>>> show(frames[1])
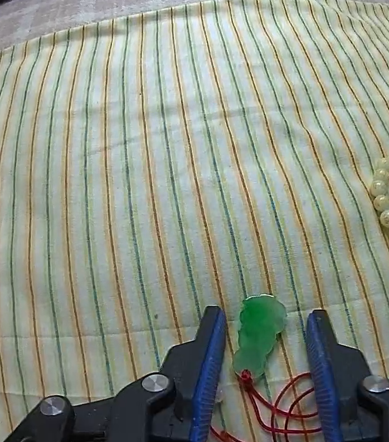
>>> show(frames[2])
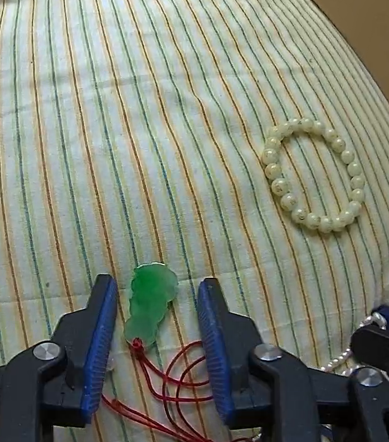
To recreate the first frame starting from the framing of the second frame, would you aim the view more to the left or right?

Left.

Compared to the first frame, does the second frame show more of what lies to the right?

Yes.

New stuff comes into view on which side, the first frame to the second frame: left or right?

Right.

